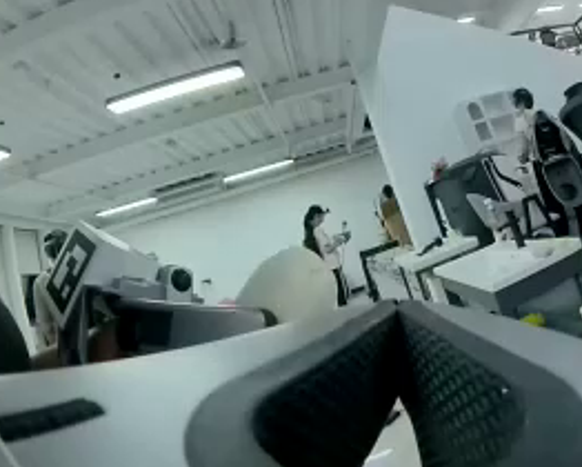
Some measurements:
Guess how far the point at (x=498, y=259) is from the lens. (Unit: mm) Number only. 1363
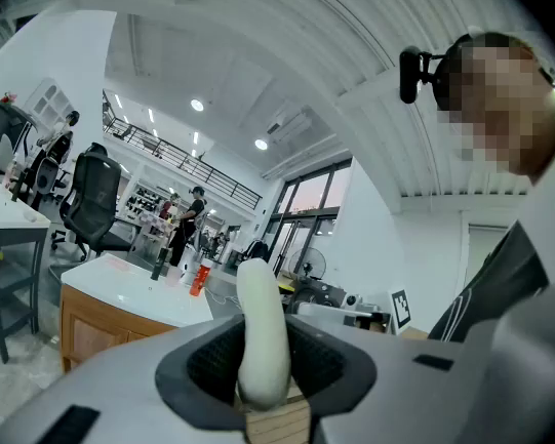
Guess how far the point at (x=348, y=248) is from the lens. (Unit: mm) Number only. 2948
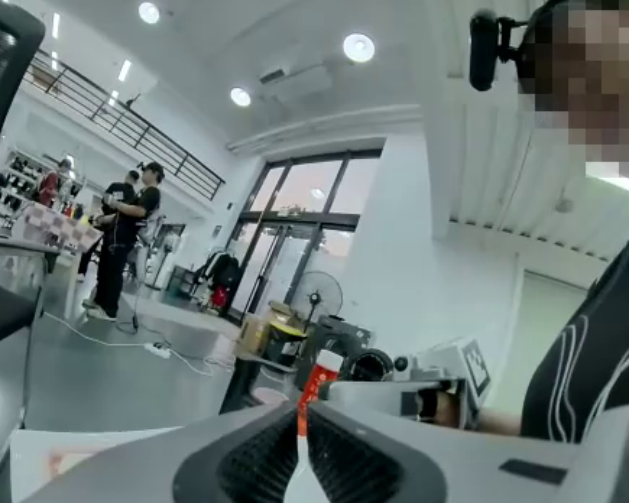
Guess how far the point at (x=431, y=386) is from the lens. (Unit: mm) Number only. 151
